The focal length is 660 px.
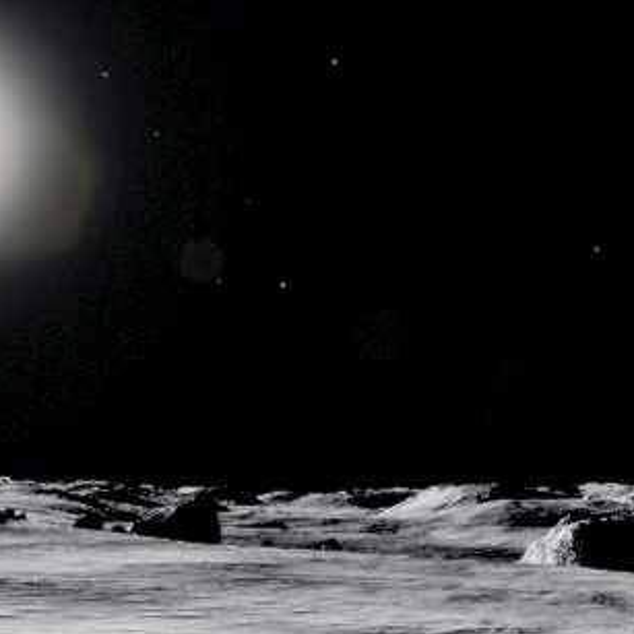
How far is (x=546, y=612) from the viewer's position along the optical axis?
31.0 meters

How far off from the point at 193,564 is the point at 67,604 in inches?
781

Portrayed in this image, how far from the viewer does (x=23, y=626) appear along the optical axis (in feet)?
67.3

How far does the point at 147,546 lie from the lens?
59075 millimetres

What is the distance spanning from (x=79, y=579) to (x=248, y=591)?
897 cm

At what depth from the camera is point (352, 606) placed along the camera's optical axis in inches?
1167

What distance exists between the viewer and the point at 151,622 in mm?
22482

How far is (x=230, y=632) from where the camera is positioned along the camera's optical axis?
20998 mm

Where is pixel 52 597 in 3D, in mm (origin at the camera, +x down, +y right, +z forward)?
(11864, -11183, 27335)

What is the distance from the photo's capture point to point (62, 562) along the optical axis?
1638 inches

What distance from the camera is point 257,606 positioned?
28052 mm

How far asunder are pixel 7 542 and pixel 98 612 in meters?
37.6

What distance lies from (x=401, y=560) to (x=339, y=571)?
37.5ft

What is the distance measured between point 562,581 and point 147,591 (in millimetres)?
28623

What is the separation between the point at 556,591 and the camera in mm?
40087

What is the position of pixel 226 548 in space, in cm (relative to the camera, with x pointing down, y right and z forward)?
(2151, -867, 6099)

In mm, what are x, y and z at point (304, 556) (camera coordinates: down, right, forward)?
(20312, -1348, 56109)
